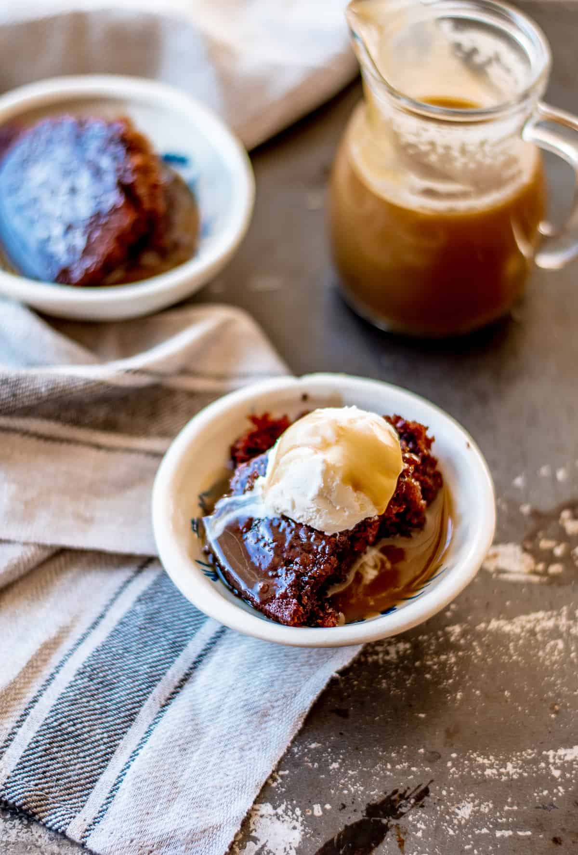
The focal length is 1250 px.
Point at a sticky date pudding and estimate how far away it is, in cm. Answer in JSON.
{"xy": [326, 499], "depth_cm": 45.0}
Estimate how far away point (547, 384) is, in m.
0.605
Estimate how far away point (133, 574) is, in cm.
53.4
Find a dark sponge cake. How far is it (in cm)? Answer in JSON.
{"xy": [306, 551], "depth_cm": 45.9}
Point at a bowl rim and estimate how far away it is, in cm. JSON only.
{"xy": [351, 629], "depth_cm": 44.8}
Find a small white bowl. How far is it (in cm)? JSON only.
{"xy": [293, 399], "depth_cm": 51.3}
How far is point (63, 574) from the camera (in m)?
0.530
